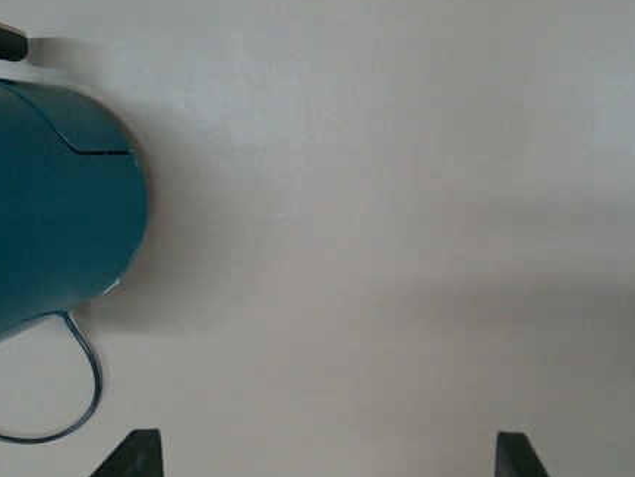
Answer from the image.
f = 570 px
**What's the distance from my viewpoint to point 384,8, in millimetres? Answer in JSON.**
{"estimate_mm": 554}

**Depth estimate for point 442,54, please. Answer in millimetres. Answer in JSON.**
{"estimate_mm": 554}

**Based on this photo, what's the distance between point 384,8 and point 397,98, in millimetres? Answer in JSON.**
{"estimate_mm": 87}

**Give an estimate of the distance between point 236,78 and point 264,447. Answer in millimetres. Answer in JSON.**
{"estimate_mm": 402}

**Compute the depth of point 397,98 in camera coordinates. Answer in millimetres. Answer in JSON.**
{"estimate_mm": 566}

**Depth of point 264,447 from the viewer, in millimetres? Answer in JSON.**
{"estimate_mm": 641}

